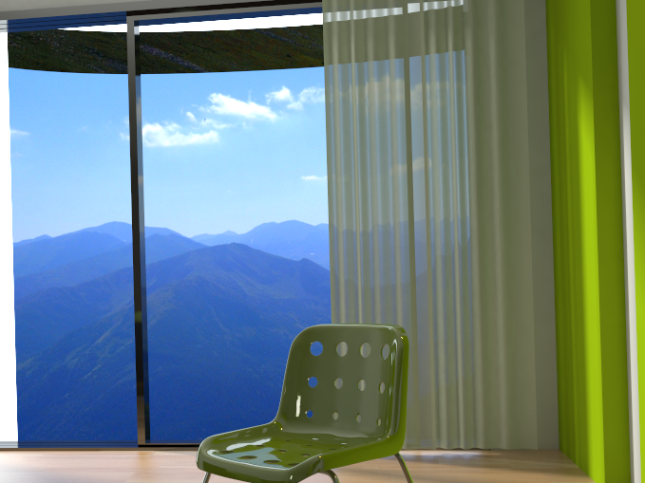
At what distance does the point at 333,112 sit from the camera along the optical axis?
14.7ft

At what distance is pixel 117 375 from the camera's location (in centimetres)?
1054

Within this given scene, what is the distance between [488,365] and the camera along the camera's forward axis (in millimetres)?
4322

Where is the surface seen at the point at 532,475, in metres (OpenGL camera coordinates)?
(0.94, -1.05, -3.80)

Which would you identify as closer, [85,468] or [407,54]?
[85,468]

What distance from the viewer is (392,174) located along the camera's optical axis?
4.42 meters

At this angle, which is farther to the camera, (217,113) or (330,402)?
(217,113)

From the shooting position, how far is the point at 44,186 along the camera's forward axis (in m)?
10.4

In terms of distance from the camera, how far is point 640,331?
300 centimetres

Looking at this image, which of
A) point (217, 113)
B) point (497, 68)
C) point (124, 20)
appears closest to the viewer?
point (497, 68)

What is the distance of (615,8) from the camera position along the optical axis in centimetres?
361

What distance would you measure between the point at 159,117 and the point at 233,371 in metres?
3.42

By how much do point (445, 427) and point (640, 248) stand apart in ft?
5.50

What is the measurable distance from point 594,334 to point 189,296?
25.1ft

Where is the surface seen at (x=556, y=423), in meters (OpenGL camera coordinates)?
(1.20, -0.94, -4.41)

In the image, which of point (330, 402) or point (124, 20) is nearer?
point (330, 402)

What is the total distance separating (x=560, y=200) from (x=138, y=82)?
7.76 feet

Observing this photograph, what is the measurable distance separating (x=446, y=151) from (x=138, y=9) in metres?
1.86

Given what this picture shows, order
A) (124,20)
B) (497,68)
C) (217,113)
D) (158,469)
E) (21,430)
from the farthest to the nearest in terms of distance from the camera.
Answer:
(217,113) → (21,430) → (124,20) → (497,68) → (158,469)

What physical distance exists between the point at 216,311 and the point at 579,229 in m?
7.39

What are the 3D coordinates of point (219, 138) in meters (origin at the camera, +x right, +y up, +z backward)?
(-1.33, 1.33, -10.87)

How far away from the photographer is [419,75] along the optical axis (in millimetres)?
4408

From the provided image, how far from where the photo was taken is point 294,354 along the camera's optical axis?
2.66 metres
